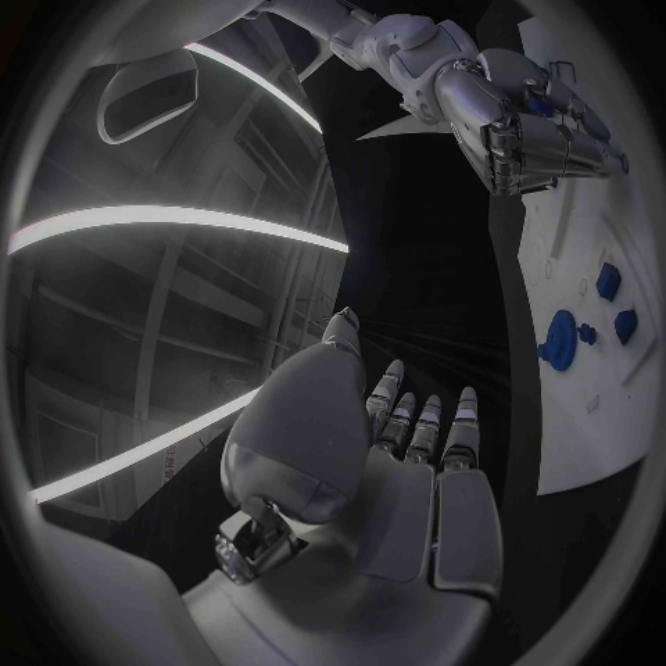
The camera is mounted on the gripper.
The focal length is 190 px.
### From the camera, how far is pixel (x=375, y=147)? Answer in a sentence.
The picture puts pixel (x=375, y=147) at a depth of 99.9 cm.

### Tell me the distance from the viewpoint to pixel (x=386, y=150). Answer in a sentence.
In camera coordinates, pixel (x=386, y=150) has a depth of 98.1 cm.

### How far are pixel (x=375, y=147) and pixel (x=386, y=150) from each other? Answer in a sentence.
Taking depth into account, pixel (x=375, y=147) and pixel (x=386, y=150) are 7.5 cm apart.

